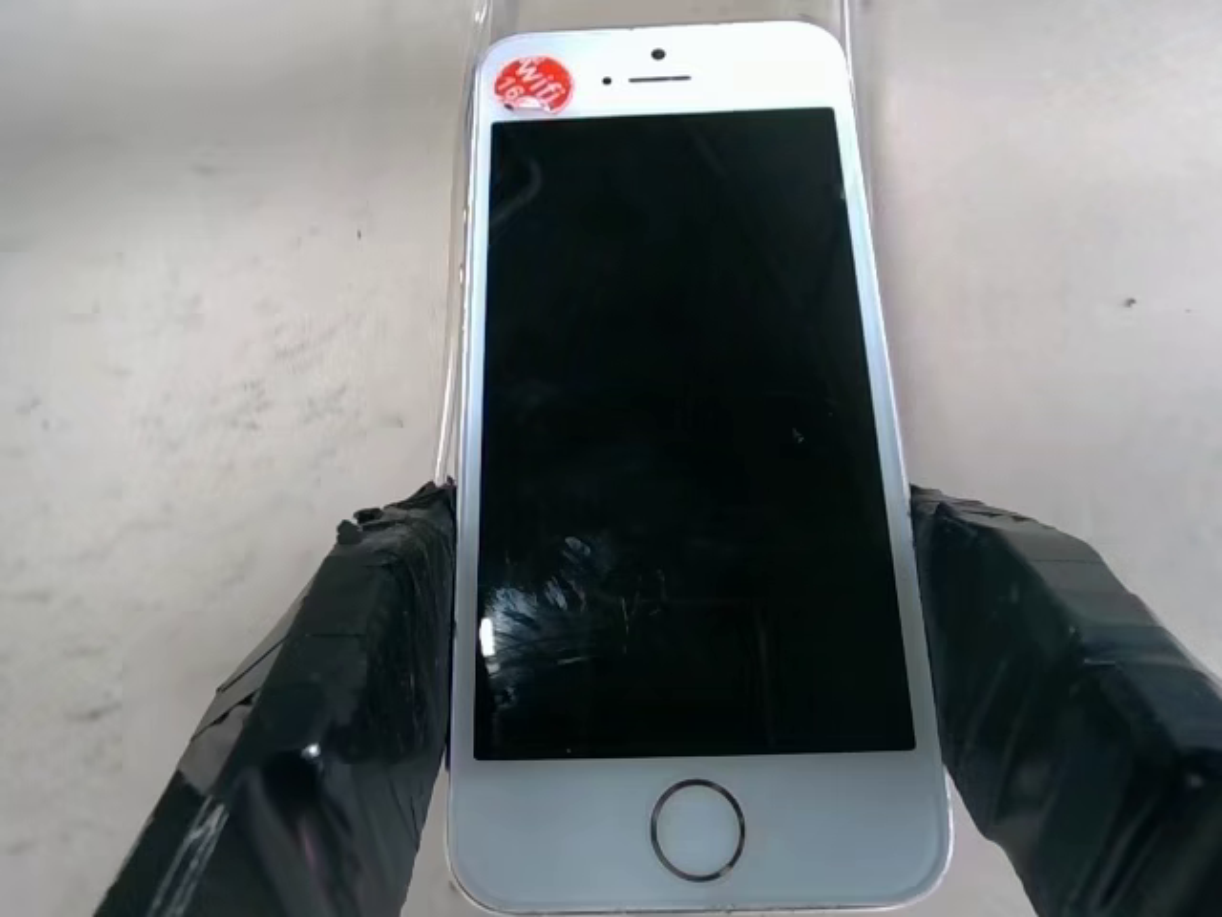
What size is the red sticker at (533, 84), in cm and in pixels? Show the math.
Actual size ≈ 1.1 cm
Endpoints: (495, 84), (571, 84)
Apparent size = 571 - 495 = 76 px
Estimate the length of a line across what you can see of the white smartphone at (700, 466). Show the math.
Actual size ≈ 5.5 cm
Endpoints: (460, 469), (901, 464)
Apparent size = √((901 - 460)² + (469 - 464)²) = 441 px
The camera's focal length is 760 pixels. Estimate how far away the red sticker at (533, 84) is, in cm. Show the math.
Distance = focal length · actual size / apparent size = 760 · 1.1 / 76 = 11.0 cm
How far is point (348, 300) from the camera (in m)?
0.115
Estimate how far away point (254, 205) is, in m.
0.117
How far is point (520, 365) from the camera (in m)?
0.100
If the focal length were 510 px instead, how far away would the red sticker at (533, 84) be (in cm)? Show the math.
Distance = focal length · actual size / apparent size = 510 · 1.1 / 76 = 7.4 cm
